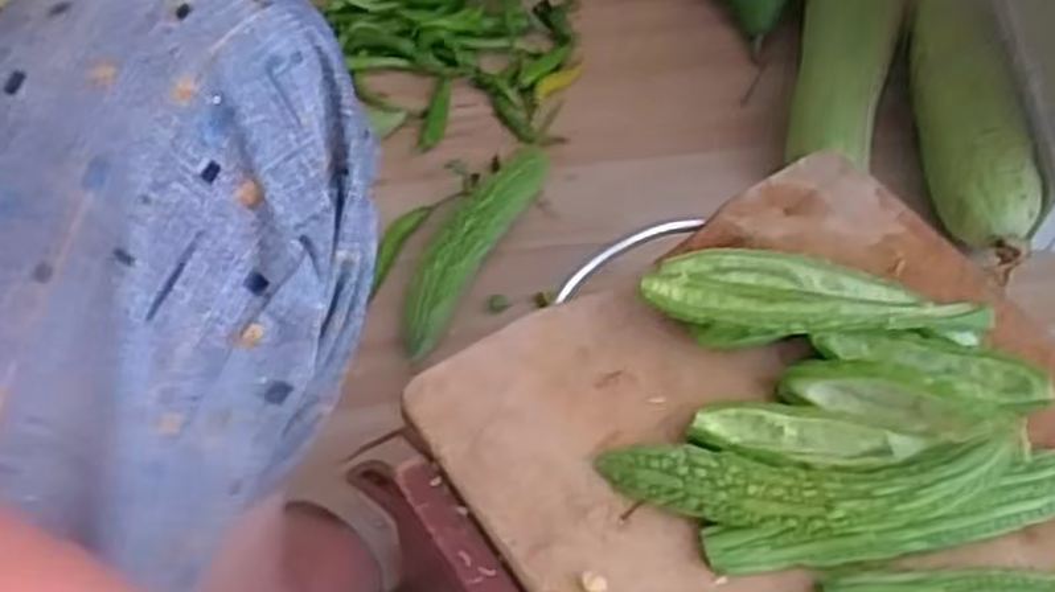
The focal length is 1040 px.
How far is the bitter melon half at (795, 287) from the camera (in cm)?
51.5
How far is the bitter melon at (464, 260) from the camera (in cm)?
84.0
